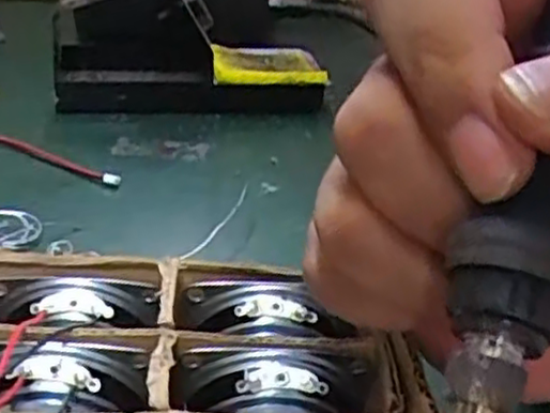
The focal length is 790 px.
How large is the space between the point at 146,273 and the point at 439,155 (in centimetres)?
11.6

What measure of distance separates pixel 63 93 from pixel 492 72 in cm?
35.1

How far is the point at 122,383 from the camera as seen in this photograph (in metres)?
0.195

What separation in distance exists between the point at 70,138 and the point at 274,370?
0.275 metres

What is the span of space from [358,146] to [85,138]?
12.02 inches

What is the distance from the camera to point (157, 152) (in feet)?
1.382

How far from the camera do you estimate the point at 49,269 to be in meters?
0.229

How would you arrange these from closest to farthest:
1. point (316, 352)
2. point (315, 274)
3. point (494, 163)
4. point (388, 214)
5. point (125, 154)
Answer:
point (494, 163), point (388, 214), point (315, 274), point (316, 352), point (125, 154)

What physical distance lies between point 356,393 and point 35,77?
0.355m

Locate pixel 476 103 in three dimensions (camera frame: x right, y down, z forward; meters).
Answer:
(0.034, -0.017, 0.135)

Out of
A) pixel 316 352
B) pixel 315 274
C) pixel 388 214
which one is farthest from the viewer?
pixel 316 352

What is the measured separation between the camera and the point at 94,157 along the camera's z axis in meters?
0.406

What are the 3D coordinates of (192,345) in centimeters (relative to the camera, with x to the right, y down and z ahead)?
(-2.1, 3.4, 19.3)

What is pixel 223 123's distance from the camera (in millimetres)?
461

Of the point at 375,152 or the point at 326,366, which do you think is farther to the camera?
the point at 326,366

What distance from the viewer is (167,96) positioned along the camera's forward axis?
47.5 cm

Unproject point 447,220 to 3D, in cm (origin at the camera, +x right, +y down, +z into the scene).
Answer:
(3.2, 0.3, 14.8)

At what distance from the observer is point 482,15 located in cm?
13.9

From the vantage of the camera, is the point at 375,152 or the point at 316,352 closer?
the point at 375,152

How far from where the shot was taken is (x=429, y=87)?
0.457 ft

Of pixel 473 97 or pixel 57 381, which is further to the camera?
pixel 57 381

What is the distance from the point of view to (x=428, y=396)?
7.14 inches

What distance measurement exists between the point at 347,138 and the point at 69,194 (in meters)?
0.255
